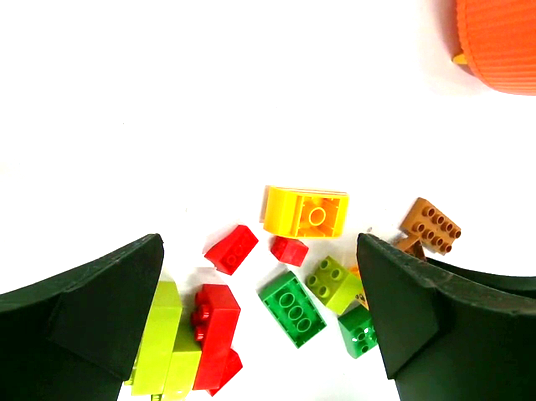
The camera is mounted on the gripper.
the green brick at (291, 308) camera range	255 millimeters
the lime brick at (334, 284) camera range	246 millimeters
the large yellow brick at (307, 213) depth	225 millimeters
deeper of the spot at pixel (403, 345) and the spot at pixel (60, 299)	the spot at pixel (403, 345)
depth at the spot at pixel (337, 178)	250 millimeters
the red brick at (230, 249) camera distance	218 millimeters
